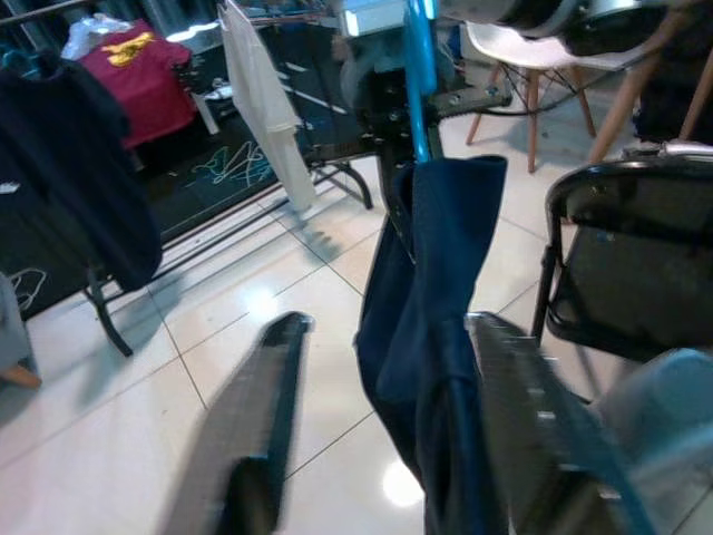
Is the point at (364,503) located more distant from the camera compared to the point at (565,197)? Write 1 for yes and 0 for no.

1

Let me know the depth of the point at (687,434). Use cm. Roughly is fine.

The point at (687,434) sits about 38cm away.

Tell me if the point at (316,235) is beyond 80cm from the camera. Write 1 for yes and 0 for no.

1

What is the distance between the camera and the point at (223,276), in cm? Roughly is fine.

I'd say 150cm.

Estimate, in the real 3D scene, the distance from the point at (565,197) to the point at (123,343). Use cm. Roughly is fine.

My estimate is 121cm.

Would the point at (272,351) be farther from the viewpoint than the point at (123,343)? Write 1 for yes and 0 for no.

0

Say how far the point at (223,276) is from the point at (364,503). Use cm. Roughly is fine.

My estimate is 88cm.

